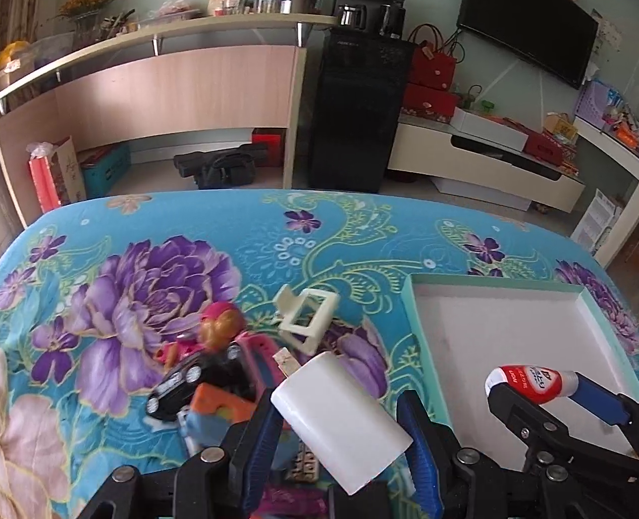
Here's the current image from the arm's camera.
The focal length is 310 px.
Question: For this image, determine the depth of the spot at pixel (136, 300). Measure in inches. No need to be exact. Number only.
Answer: 10

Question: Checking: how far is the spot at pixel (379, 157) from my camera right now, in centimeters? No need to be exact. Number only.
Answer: 128

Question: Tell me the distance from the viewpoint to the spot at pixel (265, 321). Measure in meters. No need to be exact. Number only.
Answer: 0.27

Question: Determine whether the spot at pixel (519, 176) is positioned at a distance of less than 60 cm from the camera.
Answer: no

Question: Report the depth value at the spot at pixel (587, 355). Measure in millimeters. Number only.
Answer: 262

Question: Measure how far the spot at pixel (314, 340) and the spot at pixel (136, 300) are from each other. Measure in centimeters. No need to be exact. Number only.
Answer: 18

